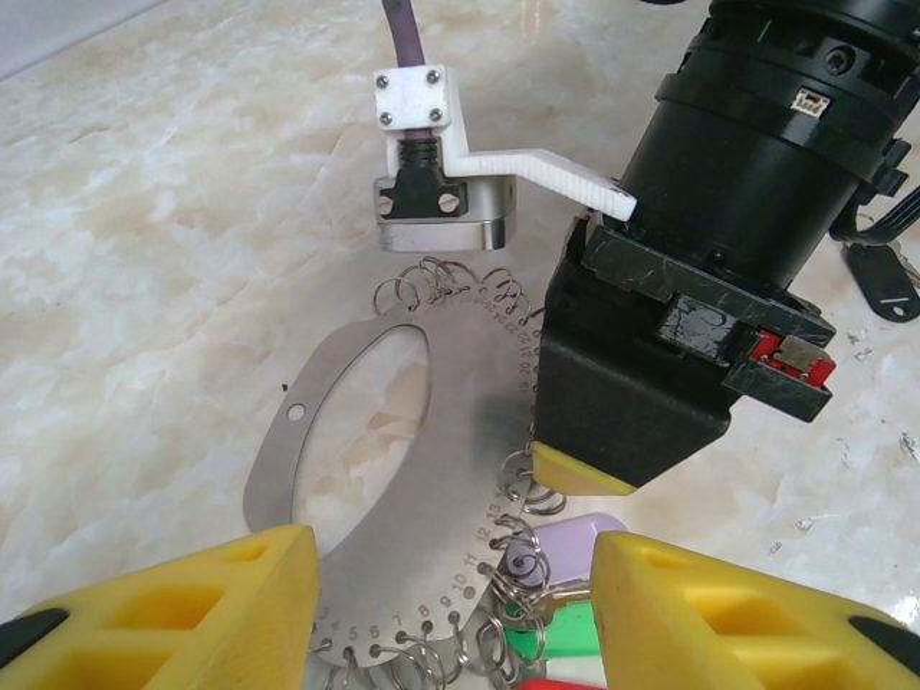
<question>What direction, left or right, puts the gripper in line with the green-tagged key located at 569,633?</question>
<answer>Right.</answer>
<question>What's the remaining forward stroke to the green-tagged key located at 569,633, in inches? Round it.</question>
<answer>About 3 in.</answer>
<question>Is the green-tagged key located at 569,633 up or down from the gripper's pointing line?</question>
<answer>Down.</answer>
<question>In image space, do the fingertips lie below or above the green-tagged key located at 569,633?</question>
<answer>Above.</answer>
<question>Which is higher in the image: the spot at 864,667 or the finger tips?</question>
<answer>The finger tips.</answer>
